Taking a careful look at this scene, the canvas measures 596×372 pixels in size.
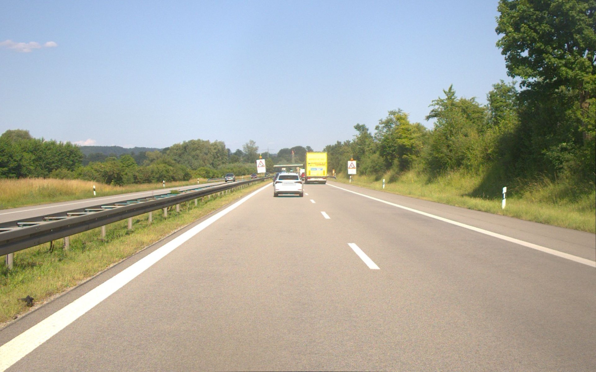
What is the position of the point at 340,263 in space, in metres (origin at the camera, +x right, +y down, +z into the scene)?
(0.73, 1.31, 17.26)

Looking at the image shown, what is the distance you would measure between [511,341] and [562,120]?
43890 millimetres

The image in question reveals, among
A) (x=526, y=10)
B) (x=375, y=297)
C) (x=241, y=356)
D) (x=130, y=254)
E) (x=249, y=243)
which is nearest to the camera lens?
(x=241, y=356)

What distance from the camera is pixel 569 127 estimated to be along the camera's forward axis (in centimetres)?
5071

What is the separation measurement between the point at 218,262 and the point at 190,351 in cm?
827

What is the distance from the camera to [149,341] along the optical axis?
365 inches

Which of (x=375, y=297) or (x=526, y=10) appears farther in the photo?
(x=526, y=10)

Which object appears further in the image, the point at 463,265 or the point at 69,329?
the point at 463,265

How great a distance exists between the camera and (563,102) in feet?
162

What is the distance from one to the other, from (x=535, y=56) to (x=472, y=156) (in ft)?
87.2

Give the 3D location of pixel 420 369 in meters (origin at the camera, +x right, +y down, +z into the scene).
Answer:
(0.95, 1.42, 8.08)

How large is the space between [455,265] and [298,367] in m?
9.21

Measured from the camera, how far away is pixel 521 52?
1841 inches

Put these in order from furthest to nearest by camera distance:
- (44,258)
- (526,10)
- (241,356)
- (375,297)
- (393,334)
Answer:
1. (526,10)
2. (44,258)
3. (375,297)
4. (393,334)
5. (241,356)

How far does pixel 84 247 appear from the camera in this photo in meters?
19.2

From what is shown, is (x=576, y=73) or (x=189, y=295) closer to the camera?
(x=189, y=295)

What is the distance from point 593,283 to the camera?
47.3 feet

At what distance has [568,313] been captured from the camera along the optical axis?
1138cm

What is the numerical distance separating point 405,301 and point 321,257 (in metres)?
6.22

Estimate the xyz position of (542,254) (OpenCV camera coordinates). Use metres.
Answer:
(4.44, 1.31, 19.19)

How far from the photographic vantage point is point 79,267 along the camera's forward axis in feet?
50.3

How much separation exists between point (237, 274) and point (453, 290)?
3.39 m

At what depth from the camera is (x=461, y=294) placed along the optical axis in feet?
43.1
